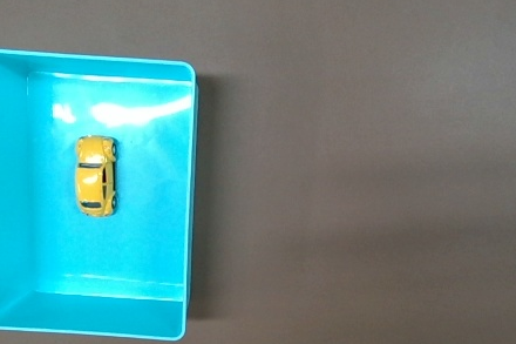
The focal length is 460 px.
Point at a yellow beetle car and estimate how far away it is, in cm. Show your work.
Pixel: (95, 150)
Opposite edges: (95, 136), (96, 216)
Apparent size = √((96 - 95)² + (216 - 136)²) = 80 px
Actual size ≈ 10.2 cm
Distance = focal length × actual size / apparent size = 460 × 10.2 / 80 = 58.6 cm
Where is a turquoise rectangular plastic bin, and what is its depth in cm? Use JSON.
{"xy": [65, 270], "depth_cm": 63.3}
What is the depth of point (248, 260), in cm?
63.2
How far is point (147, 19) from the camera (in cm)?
57.2
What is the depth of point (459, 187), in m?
0.618
